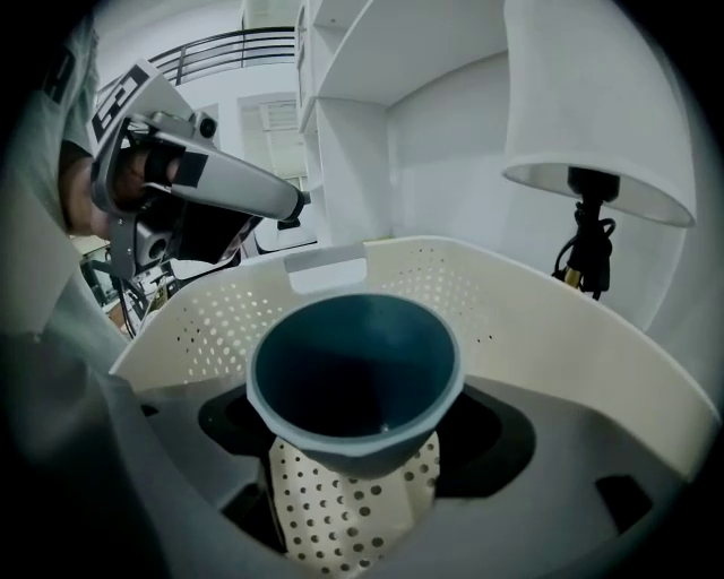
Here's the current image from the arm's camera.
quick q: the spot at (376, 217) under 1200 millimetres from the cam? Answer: yes
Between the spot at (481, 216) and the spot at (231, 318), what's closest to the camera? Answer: the spot at (231, 318)
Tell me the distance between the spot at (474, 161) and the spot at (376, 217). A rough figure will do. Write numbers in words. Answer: three hundred fifty-one millimetres
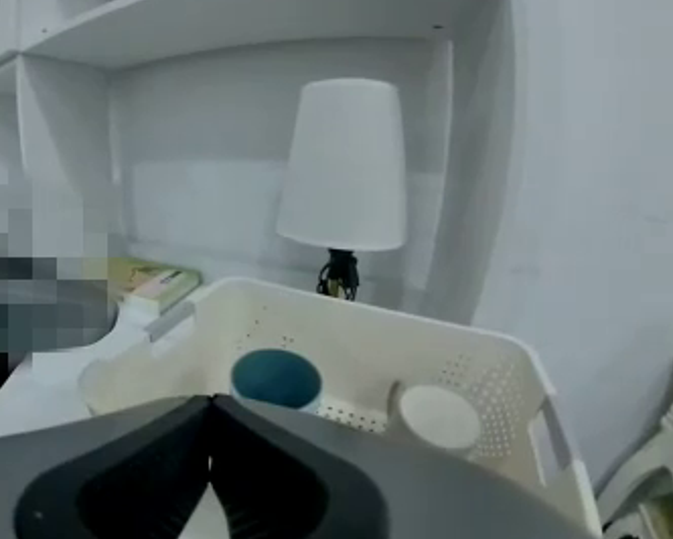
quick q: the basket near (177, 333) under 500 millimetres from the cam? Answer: yes
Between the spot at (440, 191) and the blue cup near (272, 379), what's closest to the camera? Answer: the blue cup near (272, 379)
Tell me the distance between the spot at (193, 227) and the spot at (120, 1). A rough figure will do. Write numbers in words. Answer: four hundred fifty-nine millimetres
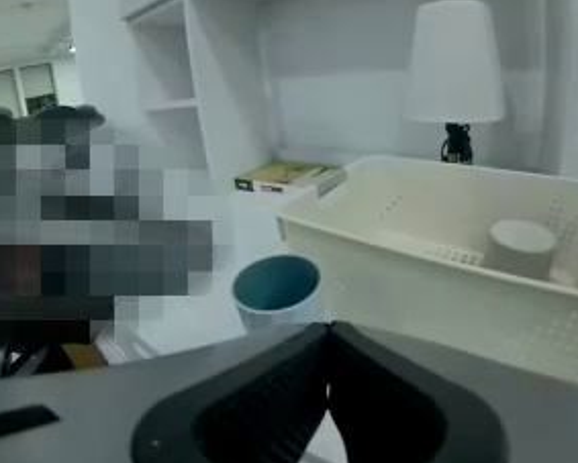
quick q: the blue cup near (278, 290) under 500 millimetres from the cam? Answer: yes
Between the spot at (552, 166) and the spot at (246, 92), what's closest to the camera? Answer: the spot at (552, 166)
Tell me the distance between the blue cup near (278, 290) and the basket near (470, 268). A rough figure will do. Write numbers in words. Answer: one hundred eighty-one millimetres
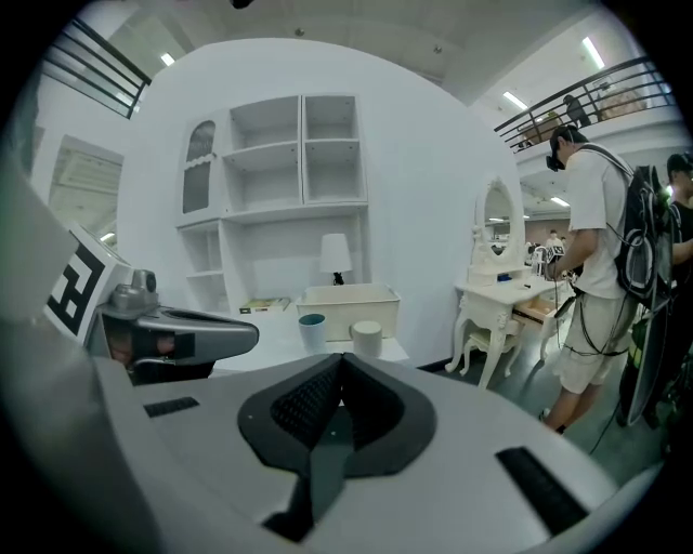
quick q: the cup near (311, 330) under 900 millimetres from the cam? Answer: yes
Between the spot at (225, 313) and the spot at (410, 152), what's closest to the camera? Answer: the spot at (225, 313)
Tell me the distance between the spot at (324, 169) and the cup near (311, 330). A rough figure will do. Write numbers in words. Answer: nine hundred nine millimetres
